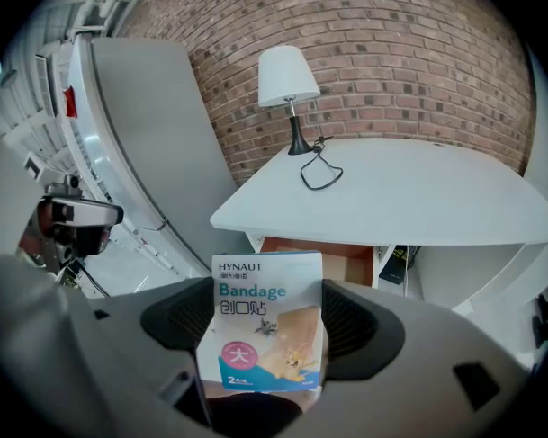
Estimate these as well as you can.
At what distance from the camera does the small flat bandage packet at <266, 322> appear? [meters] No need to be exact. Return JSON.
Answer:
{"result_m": 0.08}
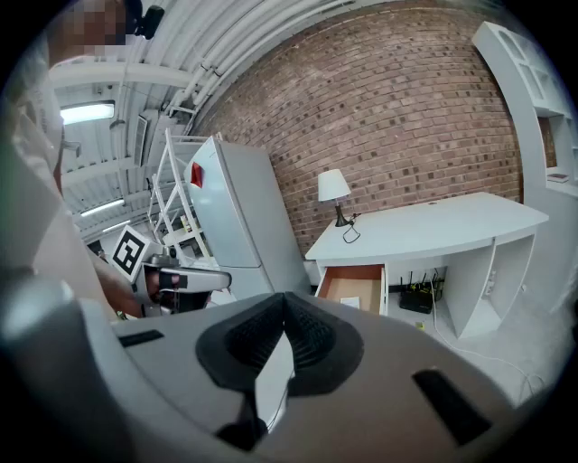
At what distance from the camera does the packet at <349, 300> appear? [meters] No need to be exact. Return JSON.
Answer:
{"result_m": 0.57}
